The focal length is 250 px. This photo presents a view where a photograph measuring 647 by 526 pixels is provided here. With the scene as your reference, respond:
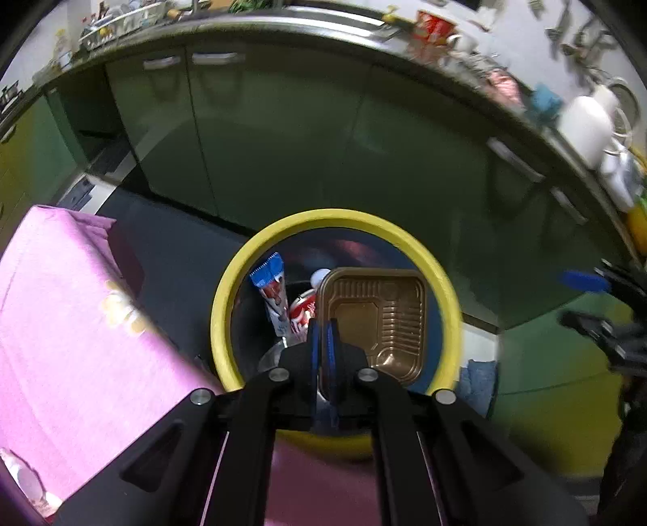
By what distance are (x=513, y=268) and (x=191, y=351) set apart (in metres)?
1.07

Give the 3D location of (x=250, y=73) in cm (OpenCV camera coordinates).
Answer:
(-14.1, -38.2, 37.0)

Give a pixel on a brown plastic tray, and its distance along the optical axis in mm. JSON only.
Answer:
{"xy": [378, 320], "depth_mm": 138}

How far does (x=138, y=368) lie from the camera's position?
0.390ft

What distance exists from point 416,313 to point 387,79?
385 millimetres

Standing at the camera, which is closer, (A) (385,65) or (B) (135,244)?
(A) (385,65)

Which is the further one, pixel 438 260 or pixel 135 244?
pixel 135 244

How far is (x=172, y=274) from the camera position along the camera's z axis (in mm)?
867

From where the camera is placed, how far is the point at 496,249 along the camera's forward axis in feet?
1.76

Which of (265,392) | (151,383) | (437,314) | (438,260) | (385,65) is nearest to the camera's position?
(265,392)

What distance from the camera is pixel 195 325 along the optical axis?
0.80 meters

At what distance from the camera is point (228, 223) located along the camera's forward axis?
3.110 ft

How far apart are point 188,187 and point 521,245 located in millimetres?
1084

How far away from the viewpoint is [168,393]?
0.384 feet

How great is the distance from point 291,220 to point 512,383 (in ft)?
3.35

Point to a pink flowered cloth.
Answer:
(61,324)

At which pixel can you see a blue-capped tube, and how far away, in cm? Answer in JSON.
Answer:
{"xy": [271, 293], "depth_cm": 25.5}

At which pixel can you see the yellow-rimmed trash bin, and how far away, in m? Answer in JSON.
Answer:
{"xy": [441, 279], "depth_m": 0.239}

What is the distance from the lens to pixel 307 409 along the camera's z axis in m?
0.07

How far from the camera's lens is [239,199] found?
0.77 meters

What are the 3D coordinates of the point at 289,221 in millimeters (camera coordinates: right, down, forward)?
(-31, -44, 240)
